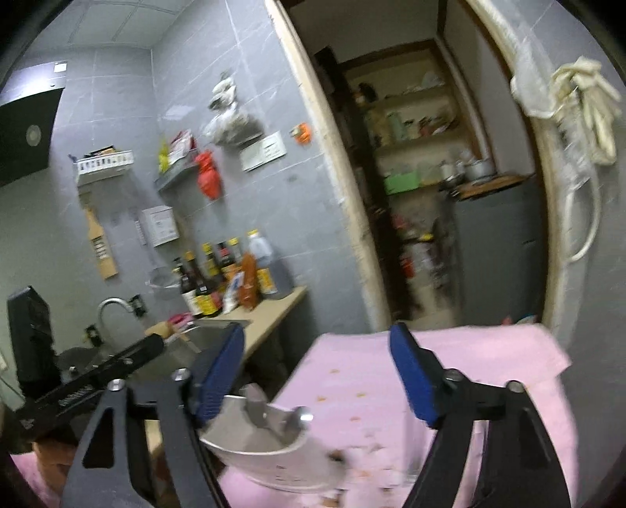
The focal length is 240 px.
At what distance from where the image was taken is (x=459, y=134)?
1445 millimetres

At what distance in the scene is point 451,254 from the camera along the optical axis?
121.7 cm

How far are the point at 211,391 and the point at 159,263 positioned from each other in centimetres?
99.8

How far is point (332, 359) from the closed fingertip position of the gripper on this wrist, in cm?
33.4

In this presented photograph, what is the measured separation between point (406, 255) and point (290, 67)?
4.449 ft

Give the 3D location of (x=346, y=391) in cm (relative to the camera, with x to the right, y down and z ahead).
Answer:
(5.2, 20.9, 35.0)

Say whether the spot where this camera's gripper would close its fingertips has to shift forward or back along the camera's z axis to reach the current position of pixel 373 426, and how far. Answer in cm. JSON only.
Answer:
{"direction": "forward", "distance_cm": 14.4}

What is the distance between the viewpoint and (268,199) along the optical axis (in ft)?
2.616

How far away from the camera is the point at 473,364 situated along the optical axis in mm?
296

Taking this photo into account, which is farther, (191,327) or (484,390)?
(191,327)

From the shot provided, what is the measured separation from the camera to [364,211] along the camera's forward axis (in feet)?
2.458

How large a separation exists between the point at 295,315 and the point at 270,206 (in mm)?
433

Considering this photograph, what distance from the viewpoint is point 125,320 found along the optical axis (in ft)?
2.230

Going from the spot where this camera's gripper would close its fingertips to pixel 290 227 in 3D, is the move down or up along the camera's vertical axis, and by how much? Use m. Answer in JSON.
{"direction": "up", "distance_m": 0.160}

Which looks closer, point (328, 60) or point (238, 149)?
point (238, 149)

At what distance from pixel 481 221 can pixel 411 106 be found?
1.277 meters

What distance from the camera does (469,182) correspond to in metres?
1.041

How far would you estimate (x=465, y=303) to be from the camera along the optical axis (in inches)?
39.12

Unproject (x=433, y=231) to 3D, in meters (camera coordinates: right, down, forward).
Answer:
(0.854, -0.236, 1.572)

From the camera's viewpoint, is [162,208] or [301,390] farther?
[162,208]

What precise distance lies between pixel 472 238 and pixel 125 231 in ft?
4.740

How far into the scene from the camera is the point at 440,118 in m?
1.441

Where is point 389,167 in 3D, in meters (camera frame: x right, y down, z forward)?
(0.607, -0.784, 1.787)

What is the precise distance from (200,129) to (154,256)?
560 mm

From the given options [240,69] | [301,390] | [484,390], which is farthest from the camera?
[240,69]

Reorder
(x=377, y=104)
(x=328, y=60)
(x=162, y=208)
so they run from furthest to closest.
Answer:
(x=377, y=104), (x=328, y=60), (x=162, y=208)

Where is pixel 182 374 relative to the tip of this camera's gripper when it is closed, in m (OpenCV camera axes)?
(-0.049, 0.004, -0.058)
